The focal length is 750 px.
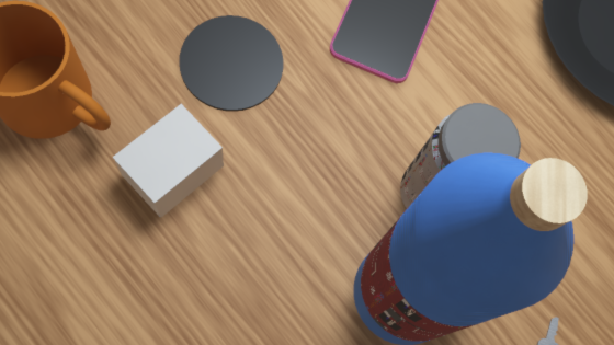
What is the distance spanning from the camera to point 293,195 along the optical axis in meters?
0.635

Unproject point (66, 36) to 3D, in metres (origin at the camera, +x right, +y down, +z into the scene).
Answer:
(-0.177, -0.100, 0.564)

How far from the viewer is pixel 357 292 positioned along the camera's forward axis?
0.592 metres

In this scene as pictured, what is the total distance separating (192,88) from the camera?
65.2 centimetres

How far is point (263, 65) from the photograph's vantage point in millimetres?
664

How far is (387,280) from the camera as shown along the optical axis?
481 millimetres

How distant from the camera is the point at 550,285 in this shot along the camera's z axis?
1.256 ft

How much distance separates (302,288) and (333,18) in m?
0.251

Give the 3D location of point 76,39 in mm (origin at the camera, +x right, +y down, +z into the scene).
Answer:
(-199, -114, 660)

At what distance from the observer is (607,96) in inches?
26.22

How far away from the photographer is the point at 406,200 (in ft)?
2.054

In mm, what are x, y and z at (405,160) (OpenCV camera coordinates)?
(87, -11, 654)

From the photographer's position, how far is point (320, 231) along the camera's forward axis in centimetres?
62.8
